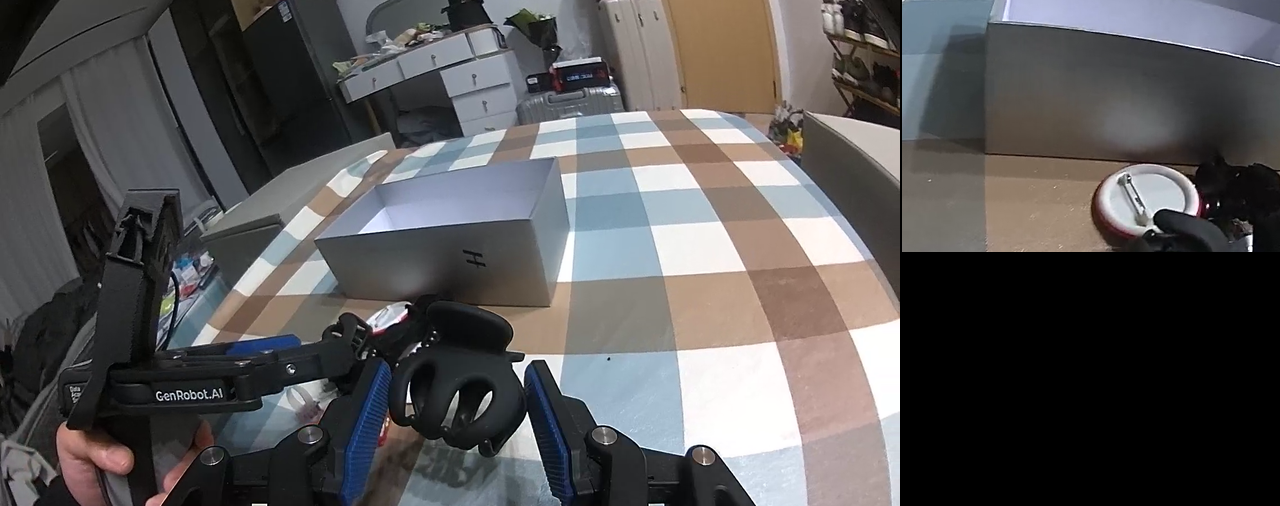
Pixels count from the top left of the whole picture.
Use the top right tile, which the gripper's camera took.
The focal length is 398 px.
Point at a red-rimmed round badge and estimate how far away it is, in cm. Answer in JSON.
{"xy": [1144, 203], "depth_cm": 15.6}
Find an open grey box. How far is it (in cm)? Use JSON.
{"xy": [1173, 84], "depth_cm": 14.5}
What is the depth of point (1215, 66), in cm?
14.2
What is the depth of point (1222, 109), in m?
0.161
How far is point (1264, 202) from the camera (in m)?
0.161
